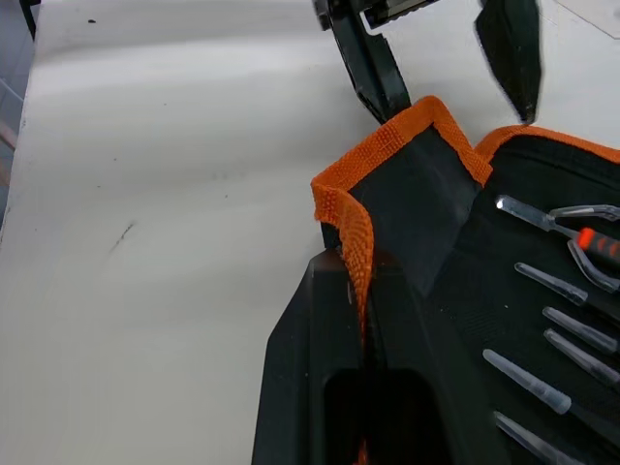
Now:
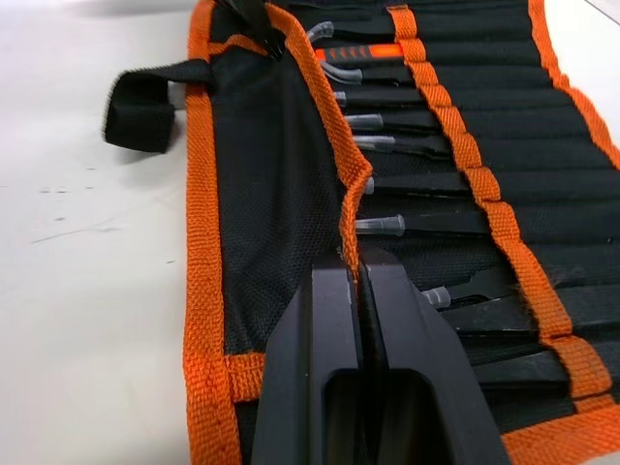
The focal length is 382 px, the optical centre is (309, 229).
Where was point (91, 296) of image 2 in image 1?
[266, 245]
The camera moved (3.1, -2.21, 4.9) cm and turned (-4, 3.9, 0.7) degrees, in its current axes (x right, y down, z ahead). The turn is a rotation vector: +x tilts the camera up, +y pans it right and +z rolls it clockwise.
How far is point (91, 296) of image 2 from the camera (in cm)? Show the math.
Same point in image 1: (266, 245)
Lens distortion: small
Without the rotation = (266, 245) rotated by (4, -3.9, -0.7) degrees = (239, 219)
Parallax in x = 239 - 91 = 148 px
Pixels from centre = 239 - 309 = -70 px
Depth = (focal length * move right - pixels from centre * move ahead) / parallax = (382 * 3.1 - (-70) * 4.9) / 148 = (1184.2 - (-343)) / 148 = 1527.2 / 148 = 10.3 cm
